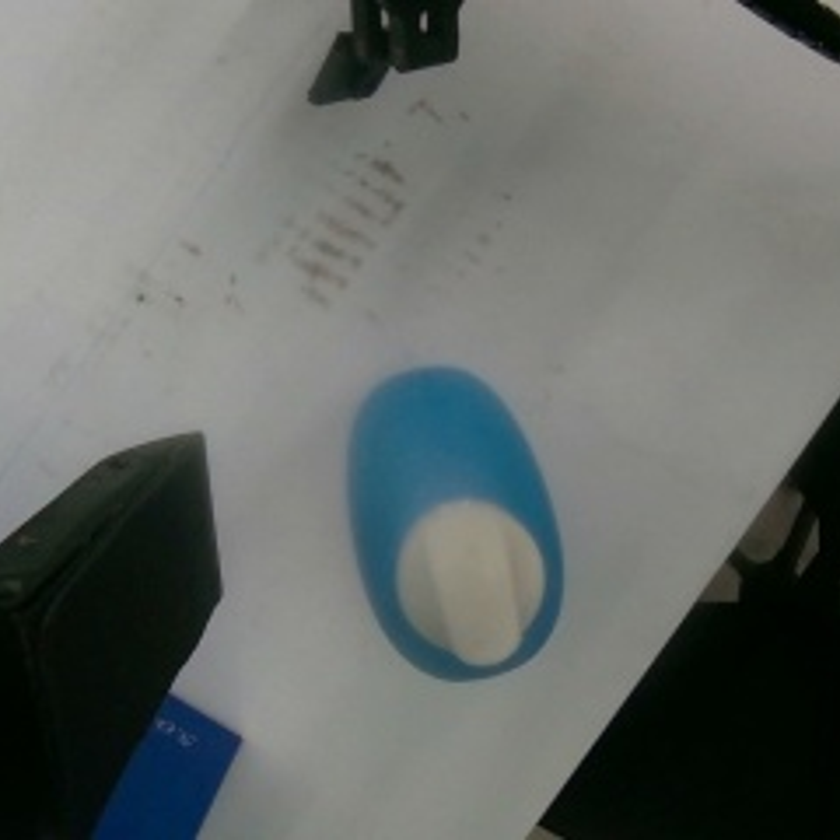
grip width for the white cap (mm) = 32
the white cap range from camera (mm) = 159
